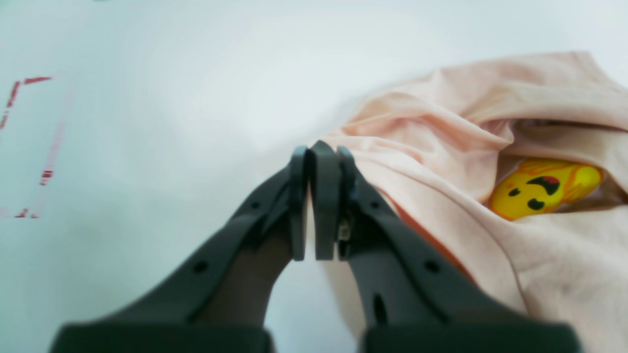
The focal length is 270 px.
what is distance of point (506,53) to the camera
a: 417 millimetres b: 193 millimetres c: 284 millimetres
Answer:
c
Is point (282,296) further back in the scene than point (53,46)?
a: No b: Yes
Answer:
a
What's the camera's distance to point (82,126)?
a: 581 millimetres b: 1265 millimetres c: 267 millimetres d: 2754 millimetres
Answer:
c
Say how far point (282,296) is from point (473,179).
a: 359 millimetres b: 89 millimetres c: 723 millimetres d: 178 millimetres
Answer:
d
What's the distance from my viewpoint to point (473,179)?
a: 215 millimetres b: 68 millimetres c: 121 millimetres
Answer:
a
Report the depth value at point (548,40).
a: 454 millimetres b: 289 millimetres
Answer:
b
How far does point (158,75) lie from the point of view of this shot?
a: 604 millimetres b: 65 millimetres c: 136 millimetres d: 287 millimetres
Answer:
d
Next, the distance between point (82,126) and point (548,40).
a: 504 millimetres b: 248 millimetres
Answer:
a
